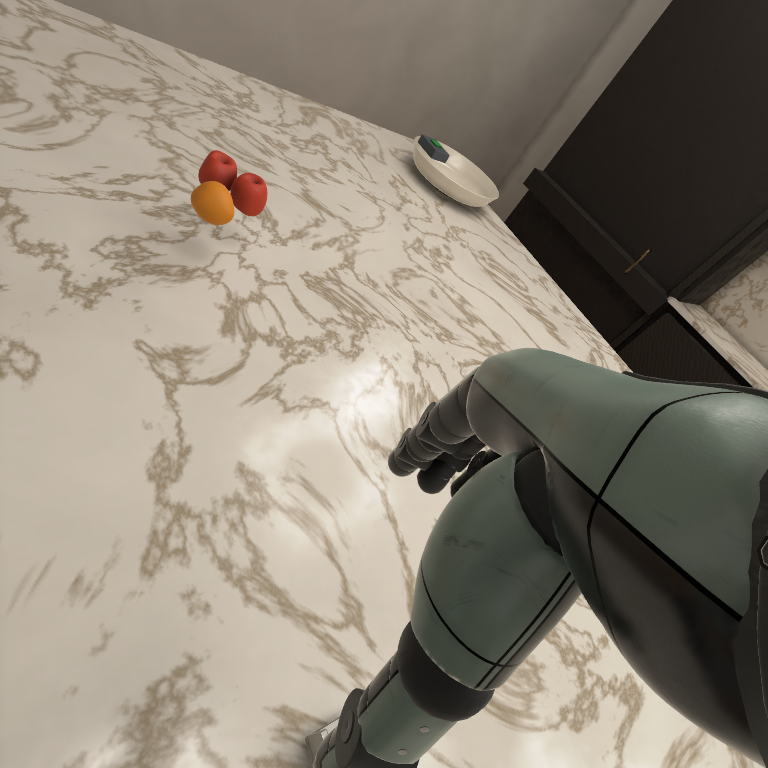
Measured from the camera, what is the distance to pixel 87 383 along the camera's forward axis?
542 mm

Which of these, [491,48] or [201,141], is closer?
[201,141]

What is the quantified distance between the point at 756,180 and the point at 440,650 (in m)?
2.55

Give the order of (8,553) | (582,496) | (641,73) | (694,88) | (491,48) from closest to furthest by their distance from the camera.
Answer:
(582,496) < (8,553) < (694,88) < (641,73) < (491,48)

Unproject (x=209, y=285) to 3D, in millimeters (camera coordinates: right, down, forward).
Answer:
(-285, -161, 748)

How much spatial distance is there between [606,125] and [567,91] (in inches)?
55.65

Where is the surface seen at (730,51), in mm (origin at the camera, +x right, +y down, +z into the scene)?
(1476, -1417, 1952)

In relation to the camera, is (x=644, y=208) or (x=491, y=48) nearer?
(x=644, y=208)

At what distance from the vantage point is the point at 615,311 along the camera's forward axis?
2.38 m

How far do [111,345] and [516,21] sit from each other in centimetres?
336.5

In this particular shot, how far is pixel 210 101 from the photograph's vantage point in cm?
118.3

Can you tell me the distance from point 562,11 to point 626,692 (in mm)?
3708

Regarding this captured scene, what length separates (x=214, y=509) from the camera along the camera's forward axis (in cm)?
52.0

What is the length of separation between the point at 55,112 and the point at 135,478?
2.516 ft

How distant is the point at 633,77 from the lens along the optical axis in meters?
2.25

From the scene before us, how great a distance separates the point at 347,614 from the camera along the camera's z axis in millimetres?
518

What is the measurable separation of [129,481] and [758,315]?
2611 millimetres

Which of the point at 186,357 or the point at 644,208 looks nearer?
the point at 186,357

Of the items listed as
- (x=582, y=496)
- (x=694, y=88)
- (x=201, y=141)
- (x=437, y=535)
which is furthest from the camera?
(x=694, y=88)

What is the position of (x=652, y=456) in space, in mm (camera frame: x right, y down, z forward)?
(37, 10, 63)

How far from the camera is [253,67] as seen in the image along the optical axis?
7.971ft

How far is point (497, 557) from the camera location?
8.4cm

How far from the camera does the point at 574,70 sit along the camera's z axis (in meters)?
3.33
